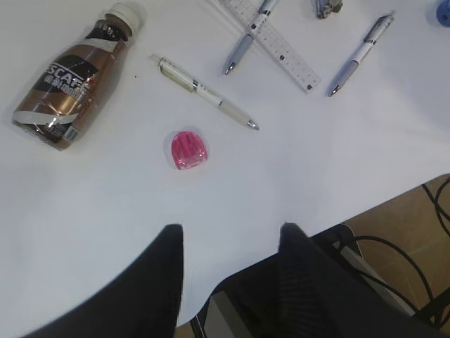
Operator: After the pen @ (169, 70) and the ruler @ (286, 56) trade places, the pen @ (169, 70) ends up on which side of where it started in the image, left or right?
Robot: right
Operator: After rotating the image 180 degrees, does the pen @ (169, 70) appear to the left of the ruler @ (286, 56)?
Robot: no
